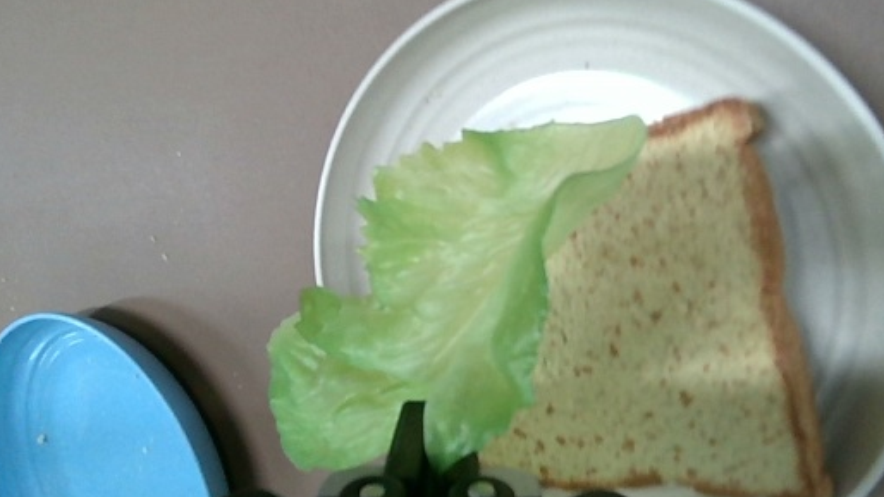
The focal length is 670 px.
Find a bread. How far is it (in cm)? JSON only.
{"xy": [673, 379], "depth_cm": 19.7}
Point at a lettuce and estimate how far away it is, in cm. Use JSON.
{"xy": [466, 217], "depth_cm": 15.9}
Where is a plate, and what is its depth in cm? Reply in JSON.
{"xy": [570, 43], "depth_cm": 21.2}
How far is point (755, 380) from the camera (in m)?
0.185
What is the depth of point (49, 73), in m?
0.357
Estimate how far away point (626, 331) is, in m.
0.204
